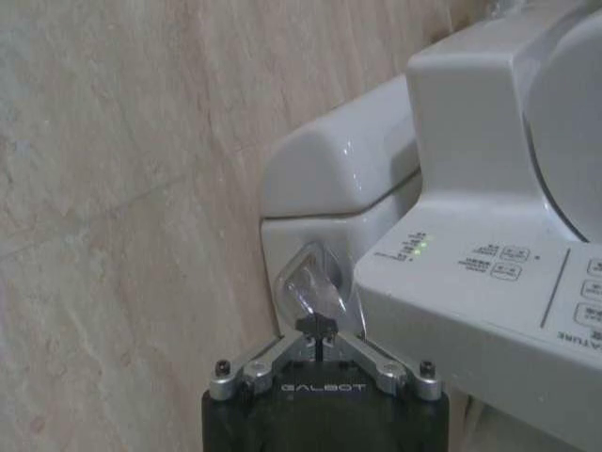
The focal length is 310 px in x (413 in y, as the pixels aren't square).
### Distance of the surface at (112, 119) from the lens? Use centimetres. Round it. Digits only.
29

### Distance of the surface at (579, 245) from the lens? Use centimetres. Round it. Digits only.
15

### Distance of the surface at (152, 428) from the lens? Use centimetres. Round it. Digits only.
32

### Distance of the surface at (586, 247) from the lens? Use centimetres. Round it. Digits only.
15

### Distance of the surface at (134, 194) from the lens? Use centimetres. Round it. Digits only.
30

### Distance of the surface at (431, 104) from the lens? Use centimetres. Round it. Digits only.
21

